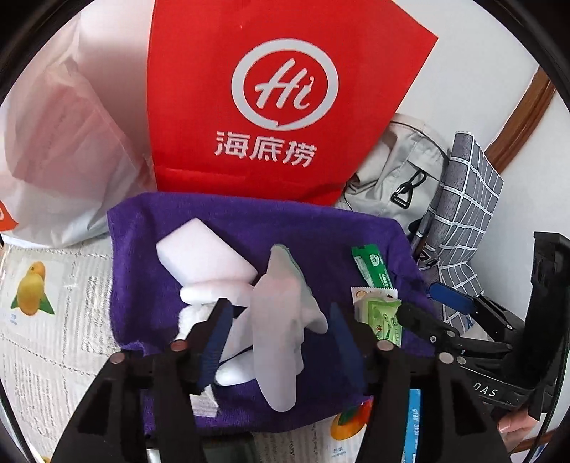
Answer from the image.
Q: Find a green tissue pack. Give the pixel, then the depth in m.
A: (x=385, y=317), 0.20 metres
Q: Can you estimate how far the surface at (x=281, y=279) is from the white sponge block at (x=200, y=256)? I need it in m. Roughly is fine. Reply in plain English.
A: Straight-line distance, the white sponge block at (x=200, y=256) to the surface at (x=281, y=279): 0.07 metres.
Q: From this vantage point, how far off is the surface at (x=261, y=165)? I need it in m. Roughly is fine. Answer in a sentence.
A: The distance from the camera to the surface at (x=261, y=165) is 0.21 metres.
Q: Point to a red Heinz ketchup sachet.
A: I can't answer that: there isn't a red Heinz ketchup sachet in the photo.
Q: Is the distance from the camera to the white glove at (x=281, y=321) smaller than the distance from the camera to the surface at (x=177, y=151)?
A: yep
